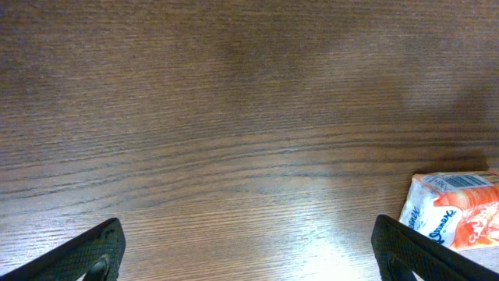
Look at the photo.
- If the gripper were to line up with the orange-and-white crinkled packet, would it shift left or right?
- Right
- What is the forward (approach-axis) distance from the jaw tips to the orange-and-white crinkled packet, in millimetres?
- 59 millimeters
